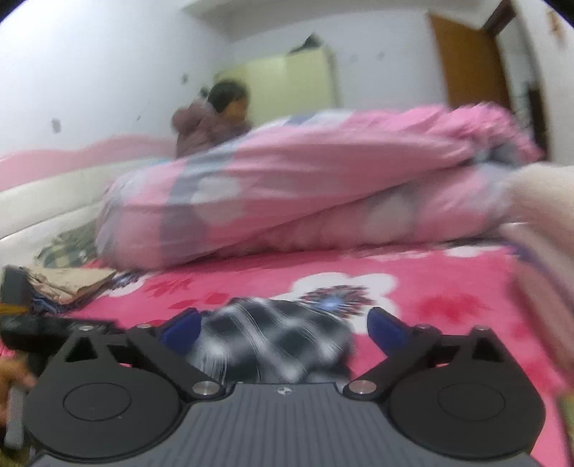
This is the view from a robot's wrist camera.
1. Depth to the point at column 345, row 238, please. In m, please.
0.618 m.
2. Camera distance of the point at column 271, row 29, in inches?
81.5 in.
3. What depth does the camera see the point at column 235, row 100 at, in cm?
104.5 cm.
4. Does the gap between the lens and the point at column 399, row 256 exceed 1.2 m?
No.
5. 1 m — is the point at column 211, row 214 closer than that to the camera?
Yes.
